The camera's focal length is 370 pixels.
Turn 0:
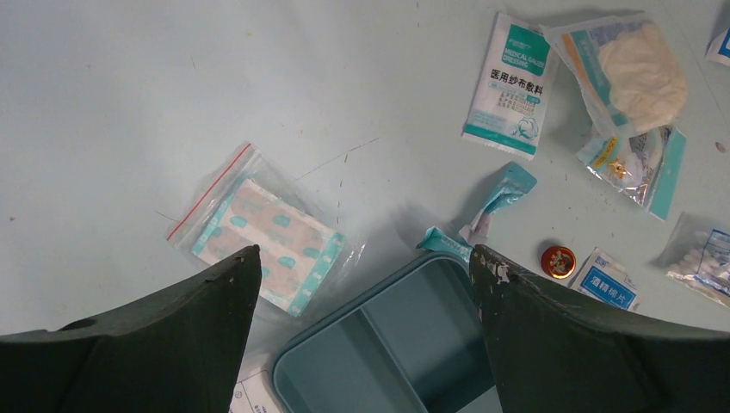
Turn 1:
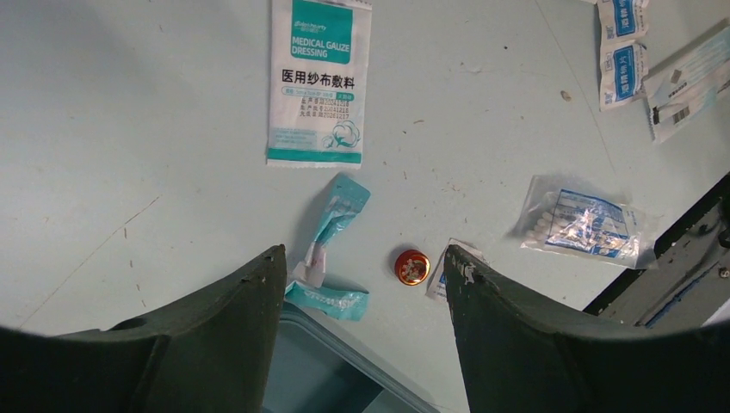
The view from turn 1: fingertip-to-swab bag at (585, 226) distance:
0.230 meters
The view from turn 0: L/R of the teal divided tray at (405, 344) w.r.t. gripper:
right
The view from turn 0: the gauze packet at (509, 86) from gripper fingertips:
0.210 meters
